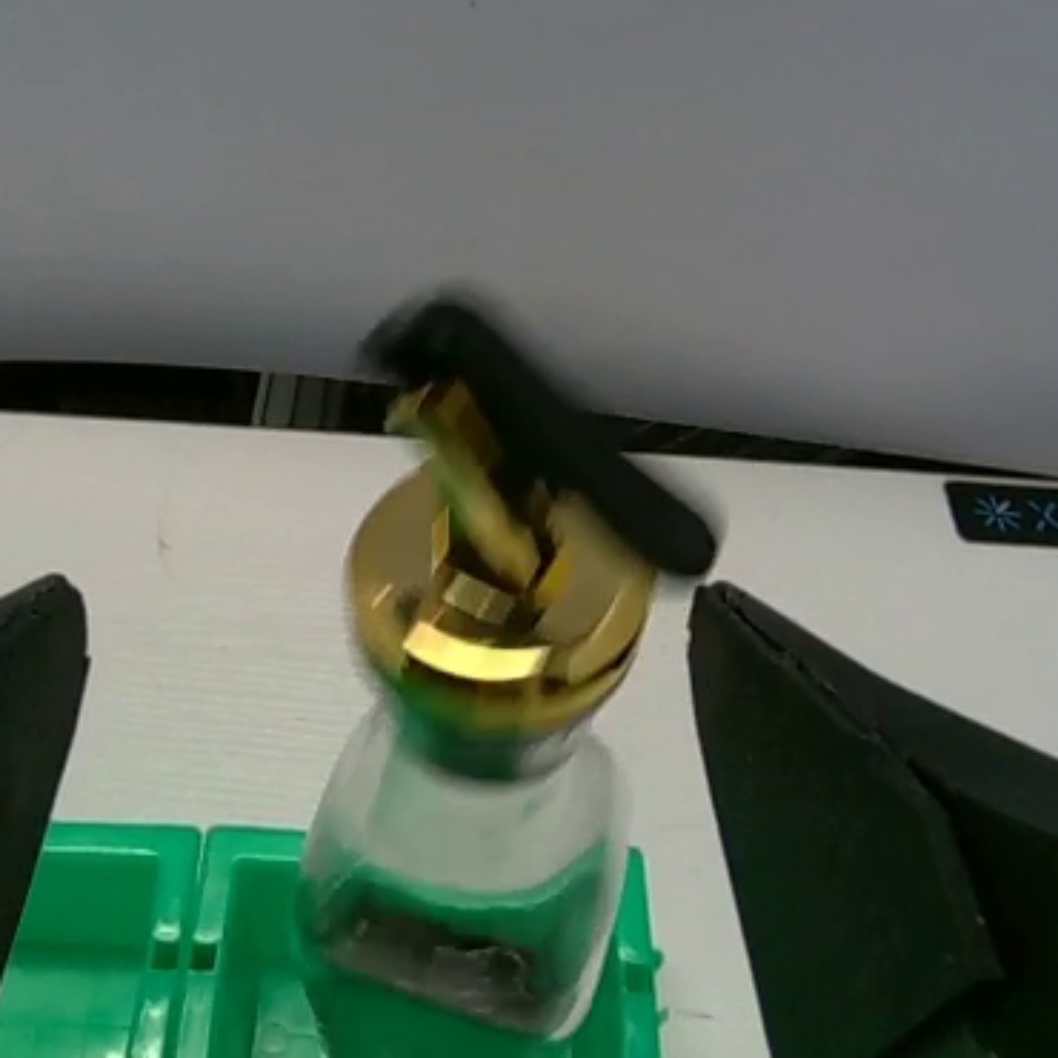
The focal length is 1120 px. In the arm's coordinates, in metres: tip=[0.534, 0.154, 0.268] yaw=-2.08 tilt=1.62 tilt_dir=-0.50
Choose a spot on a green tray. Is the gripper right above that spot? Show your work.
Green tray: at (150, 1030)
Where the gripper would land: (385, 607)
Gap right in the picture: about -0.061 m
Gap up in the picture: about -0.005 m
Picture right, in the arm's axes = (cos(yaw), sin(yaw)) = (cos(-2.08), sin(-2.08)) = (-0.487, -0.873)
Picture up, in the arm's axes = (-sin(yaw), cos(yaw)) = (0.873, -0.487)
Move = gap right * picture right + gap up * picture up = -0.061 * (-0.487, -0.873) + (-0.005) * (0.873, -0.487) = (0.025, 0.056) m
Goal = tip + move = (0.534, 0.154) + (0.025, 0.056) = (0.559, 0.210) m
Distance to move = sqrt(0.025^2 + 0.056^2) = 0.061 m
Lined up (within 0.02 m)? 0.061 >= 0.02, so no
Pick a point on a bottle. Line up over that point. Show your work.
Bottle: at (467, 850)
Where the gripper would land: (385, 607)
Gap right in the picture: about 0.011 m
Gap up in the picture: about -0.020 m
Picture right, in the arm's axes = (cos(yaw), sin(yaw)) = (cos(-2.08), sin(-2.08)) = (-0.487, -0.873)
Picture up, in the arm's axes = (-sin(yaw), cos(yaw)) = (0.873, -0.487)
Move = gap right * picture right + gap up * picture up = 0.011 * (-0.487, -0.873) + (-0.020) * (0.873, -0.487) = (-0.023, 0.000) m
Goal = tip + move = (0.534, 0.154) + (-0.023, 0.000) = (0.511, 0.154) m
Distance to move = sqrt((-0.023)^2 + 0.000^2) = 0.023 m
Lined up before the move (within 0.02 m)? 0.023 >= 0.02, so no
